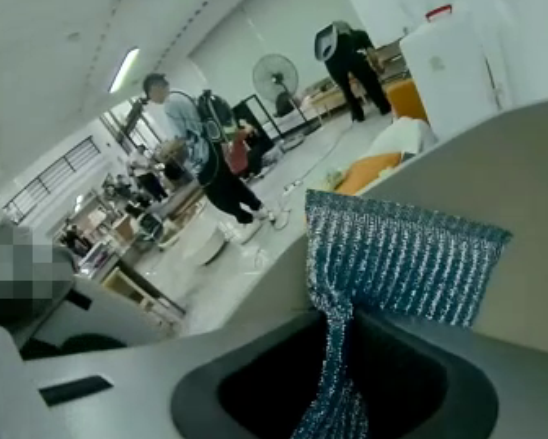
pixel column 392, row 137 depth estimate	1.2 m.
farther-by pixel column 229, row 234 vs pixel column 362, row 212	2.5 m.
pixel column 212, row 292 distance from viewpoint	2.1 m.
